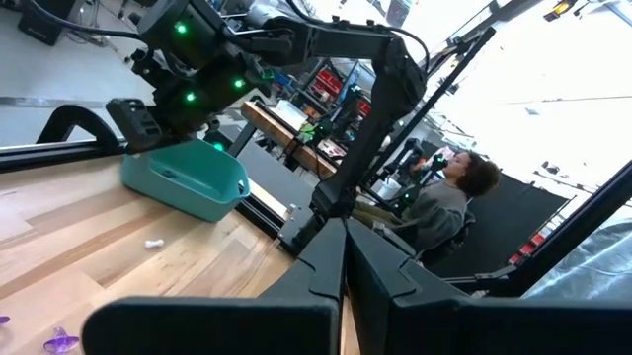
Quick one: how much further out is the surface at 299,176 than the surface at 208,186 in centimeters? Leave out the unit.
105
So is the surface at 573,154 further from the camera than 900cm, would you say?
nope
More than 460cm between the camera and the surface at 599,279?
nope
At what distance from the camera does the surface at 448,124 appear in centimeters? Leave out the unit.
491
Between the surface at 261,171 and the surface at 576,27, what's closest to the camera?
surface at 261,171
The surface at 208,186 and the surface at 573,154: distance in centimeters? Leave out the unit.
477
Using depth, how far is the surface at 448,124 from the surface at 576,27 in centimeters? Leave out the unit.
206
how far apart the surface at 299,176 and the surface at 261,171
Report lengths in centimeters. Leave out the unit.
20
